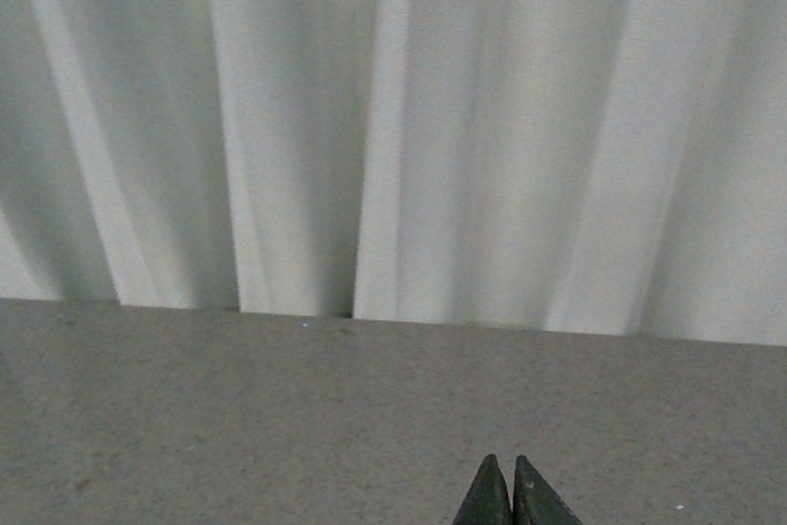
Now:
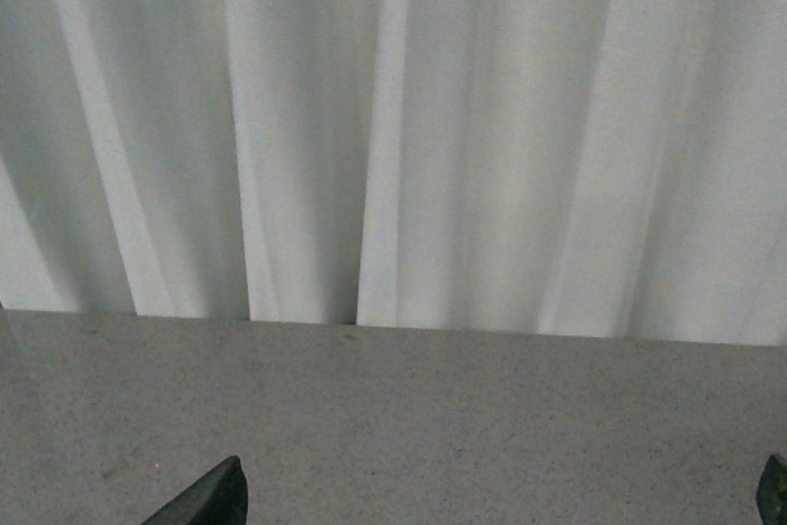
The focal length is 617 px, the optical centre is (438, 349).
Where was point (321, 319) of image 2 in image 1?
[315, 310]
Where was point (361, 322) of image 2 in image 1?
[358, 314]
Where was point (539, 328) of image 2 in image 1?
[548, 324]
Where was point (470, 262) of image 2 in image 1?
[474, 253]
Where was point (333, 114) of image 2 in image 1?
[328, 92]
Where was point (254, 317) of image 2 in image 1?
[245, 308]
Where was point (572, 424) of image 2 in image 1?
[581, 432]
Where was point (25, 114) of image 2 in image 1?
out of view
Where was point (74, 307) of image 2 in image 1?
[52, 294]
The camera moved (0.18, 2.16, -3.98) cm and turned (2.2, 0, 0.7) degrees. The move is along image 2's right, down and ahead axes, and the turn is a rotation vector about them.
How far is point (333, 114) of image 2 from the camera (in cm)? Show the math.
In image 1: (328, 92)
Lens distortion: small
Without the rotation = (328, 92) rotated by (-2.2, 0, -0.7) degrees = (327, 121)
Shift in y = 121 - 114 = 7 px, too small to triangulate
Depth ≈ 61.1 cm
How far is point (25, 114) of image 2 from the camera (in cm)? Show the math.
In image 1: out of view, so can't triangulate
Depth ≈ 61.2 cm
